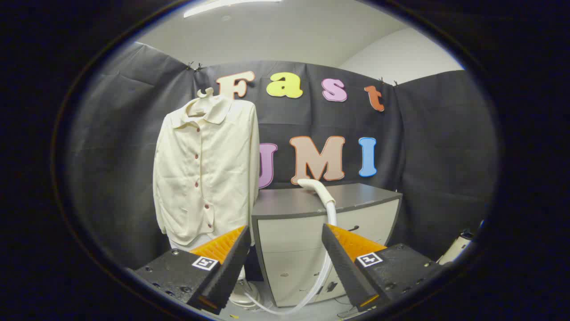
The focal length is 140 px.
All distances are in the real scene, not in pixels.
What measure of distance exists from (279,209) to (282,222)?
44 mm

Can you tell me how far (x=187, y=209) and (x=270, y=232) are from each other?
0.285 m

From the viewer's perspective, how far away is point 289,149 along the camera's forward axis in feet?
2.592

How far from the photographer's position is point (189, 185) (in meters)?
0.372

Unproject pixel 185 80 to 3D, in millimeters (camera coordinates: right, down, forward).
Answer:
(-777, -720, 664)

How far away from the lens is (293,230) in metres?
0.351

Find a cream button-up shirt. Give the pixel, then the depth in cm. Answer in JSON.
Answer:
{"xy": [205, 171], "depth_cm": 38.4}

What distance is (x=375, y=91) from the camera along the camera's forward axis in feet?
2.734

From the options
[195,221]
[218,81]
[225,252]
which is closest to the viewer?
[225,252]

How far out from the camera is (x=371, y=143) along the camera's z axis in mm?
837

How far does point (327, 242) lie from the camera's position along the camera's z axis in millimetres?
118

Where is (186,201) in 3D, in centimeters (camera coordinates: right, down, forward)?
(-33.5, 13.9, 36.3)

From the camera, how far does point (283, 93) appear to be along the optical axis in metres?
0.781

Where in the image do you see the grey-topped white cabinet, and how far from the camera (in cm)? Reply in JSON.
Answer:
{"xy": [374, 209], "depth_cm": 38.5}

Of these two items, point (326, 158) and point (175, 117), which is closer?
point (175, 117)

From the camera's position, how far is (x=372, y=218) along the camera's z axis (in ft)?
1.264

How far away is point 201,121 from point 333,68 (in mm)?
998

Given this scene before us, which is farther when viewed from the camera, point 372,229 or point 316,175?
point 316,175

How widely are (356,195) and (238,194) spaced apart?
0.401 m
